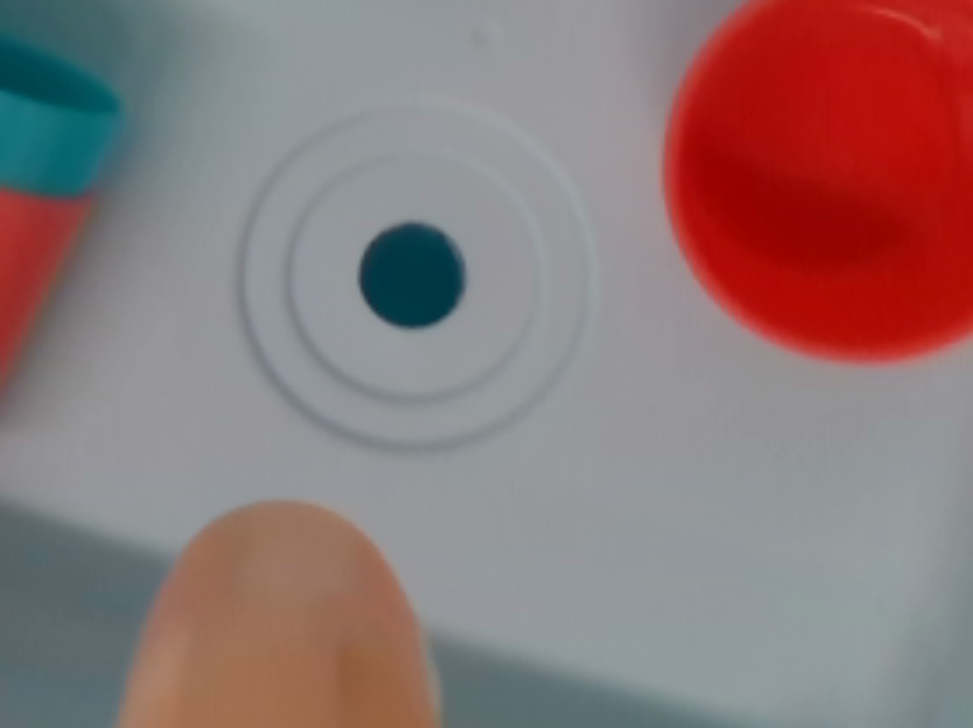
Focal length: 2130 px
the round drain located at <418, 257> - width (mm): 58
viewer distance to the red mug located at <876, 134> (mm): 345
